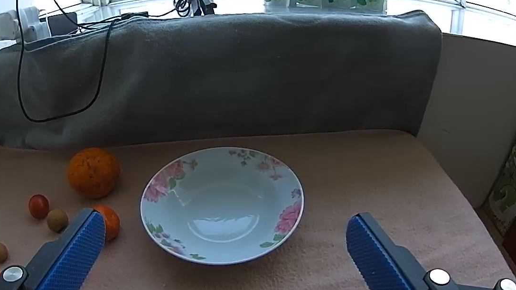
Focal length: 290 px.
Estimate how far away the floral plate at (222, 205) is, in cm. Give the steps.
Actual span ≈ 17.6 cm
Edge pixels: (139, 206), (303, 206)
Span in the image = 303 − 139 = 164 px
Depth = focal length × actual span / span in the image = 290 × 17.6 / 164 = 31.1 cm
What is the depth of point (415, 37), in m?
0.34
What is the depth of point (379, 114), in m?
0.41
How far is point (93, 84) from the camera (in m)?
0.39
